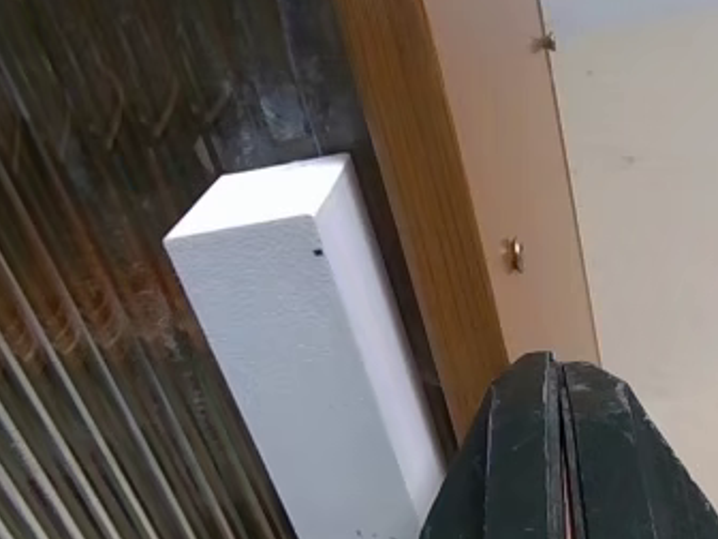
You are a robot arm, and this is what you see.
Prompt: If I drew a straight line from the surface at column 50, row 364 to the surface at column 317, row 411, how long would it be? Roughly is fine. Use a full sentence.
Response: A string stretched from the surface at column 50, row 364 to the surface at column 317, row 411 would measure 59 millimeters.

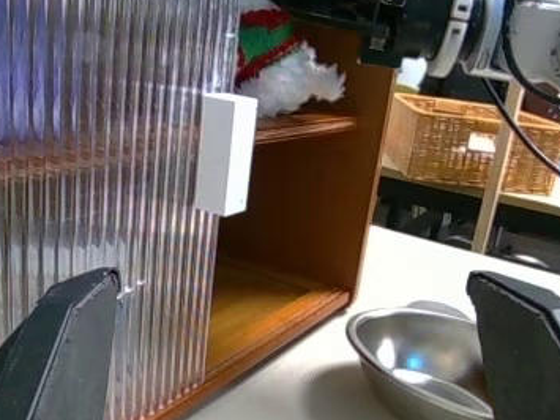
Prompt: If I drew a straight line from the surface at column 150, row 228 to the surface at column 286, row 400, how long would it be? Roughly is fine. Use a full sentence.
Response: A string stretched from the surface at column 150, row 228 to the surface at column 286, row 400 would measure 187 millimeters.

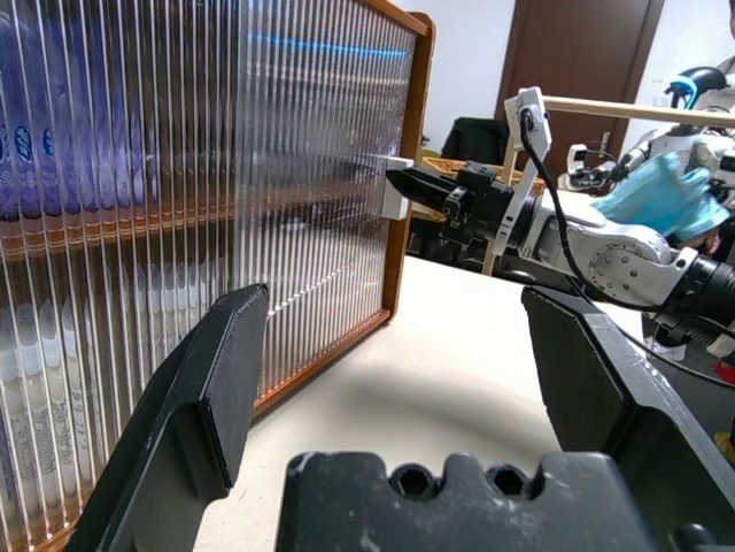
Prompt: If I drew a straight line from the surface at column 165, row 261 to the surface at column 165, row 45, how long would it be? Roughly is fine. Use a full sentence.
Response: A string stretched from the surface at column 165, row 261 to the surface at column 165, row 45 would measure 101 millimeters.

